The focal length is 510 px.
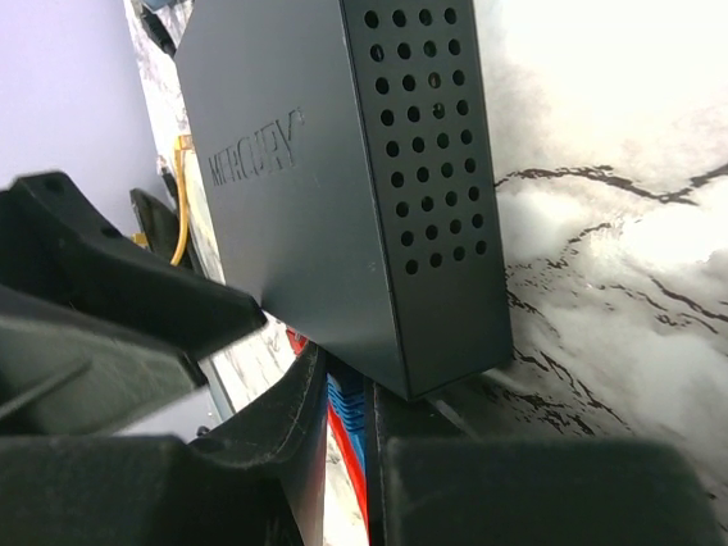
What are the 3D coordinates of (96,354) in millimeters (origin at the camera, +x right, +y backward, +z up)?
(-81, -152, -25)

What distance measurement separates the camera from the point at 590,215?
0.246 ft

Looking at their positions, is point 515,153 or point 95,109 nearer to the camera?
point 515,153

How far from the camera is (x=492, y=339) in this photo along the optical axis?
0.095 meters

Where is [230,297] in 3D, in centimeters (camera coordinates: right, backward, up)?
(-4.8, -17.9, -0.9)

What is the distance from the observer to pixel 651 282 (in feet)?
0.225

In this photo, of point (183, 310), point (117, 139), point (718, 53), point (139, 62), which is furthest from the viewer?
point (117, 139)

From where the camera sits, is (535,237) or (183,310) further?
(183,310)

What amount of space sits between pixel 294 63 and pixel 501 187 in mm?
46

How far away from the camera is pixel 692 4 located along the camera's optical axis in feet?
0.184

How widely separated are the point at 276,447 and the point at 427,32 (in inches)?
2.69

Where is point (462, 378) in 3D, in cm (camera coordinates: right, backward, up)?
(1.8, -9.3, -2.0)

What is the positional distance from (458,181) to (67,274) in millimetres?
183

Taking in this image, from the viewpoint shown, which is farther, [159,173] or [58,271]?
[159,173]

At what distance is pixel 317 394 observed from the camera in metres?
0.104

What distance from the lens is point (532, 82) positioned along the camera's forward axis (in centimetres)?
7.9

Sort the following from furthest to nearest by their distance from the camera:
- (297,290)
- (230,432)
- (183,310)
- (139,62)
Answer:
(139,62) → (183,310) → (297,290) → (230,432)

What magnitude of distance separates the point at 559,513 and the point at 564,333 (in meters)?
0.060

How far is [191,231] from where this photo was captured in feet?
1.594

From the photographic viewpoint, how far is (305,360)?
12.1 cm

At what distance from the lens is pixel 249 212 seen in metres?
0.154

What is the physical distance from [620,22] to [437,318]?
2.02 inches
